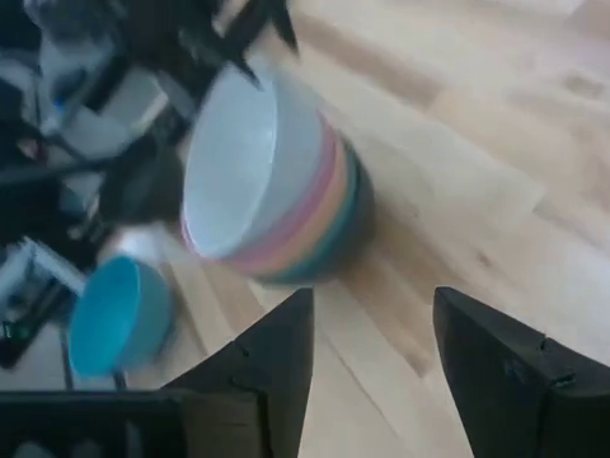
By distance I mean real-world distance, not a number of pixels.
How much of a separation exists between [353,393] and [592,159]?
264mm

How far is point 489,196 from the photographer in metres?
0.33

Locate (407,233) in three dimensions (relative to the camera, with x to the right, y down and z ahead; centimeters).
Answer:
(9.3, 0.4, 36.9)

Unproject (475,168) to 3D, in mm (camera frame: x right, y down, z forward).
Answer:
(149, -52, 348)

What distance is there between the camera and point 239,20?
690 millimetres

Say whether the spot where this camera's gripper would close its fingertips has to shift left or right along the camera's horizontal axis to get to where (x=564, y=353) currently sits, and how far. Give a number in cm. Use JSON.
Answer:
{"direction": "right", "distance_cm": 2.5}

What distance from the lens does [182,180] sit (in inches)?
24.14

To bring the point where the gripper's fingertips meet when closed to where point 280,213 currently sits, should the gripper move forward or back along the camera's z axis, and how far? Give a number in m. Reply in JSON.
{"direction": "forward", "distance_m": 0.180}

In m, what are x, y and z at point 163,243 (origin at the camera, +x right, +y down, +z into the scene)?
(-0.207, 0.022, 0.621)

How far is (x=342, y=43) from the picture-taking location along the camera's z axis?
1.711 ft

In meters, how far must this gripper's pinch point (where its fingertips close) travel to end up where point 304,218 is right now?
0.20

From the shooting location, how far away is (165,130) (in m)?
0.70

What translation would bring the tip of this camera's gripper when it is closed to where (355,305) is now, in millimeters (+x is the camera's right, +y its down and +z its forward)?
(28, 52, 269)

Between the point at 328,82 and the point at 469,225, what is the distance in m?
0.28

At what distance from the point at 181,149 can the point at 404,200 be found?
1.412 ft

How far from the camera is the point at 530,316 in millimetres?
282

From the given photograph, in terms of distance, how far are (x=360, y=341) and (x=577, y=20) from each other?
33.3 centimetres

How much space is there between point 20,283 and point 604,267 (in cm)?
137.0

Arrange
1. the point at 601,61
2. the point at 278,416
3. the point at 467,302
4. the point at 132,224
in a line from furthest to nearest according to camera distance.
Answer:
the point at 132,224
the point at 601,61
the point at 467,302
the point at 278,416

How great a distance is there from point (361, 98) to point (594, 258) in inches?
11.50

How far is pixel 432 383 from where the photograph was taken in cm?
30.9

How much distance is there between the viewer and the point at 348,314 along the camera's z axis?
379 mm

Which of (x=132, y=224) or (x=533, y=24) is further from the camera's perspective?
(x=132, y=224)

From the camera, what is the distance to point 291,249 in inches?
12.20

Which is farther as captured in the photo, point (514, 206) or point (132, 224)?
point (132, 224)

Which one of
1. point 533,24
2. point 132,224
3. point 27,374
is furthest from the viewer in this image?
point 27,374

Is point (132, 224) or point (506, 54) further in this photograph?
point (132, 224)
